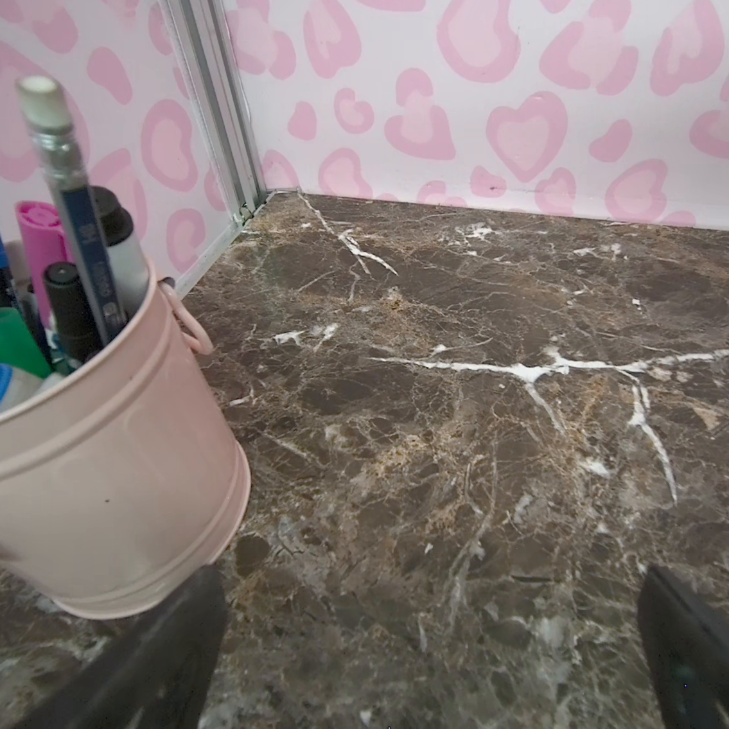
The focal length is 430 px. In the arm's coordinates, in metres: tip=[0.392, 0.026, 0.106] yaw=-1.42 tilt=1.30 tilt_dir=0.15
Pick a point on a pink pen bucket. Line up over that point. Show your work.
Pink pen bucket: pixel (93, 479)
Going straight down, the gripper lands at: (420, 701)
Error right in the picture ≈ -0.101 m
Error up in the picture ≈ 0.037 m
Picture right, in the arm's axes = (cos(yaw), sin(yaw)) = (cos(-1.42), sin(-1.42)) = (0.150, -0.989)
Picture up, in the arm's axes = (-sin(yaw), cos(yaw)) = (0.989, 0.150)
Move = error right * picture right + error up * picture up = -0.101 * (0.150, -0.989) + 0.037 * (0.989, 0.150) = (0.021, 0.105) m
Target = tip + move = (0.392, 0.026) + (0.021, 0.105) = (0.413, 0.131) m
Length of the move = sqrt(0.021^2 + 0.105^2) = 0.107 m
Already lined up (within 0.02 m)? 0.107 >= 0.02, so no
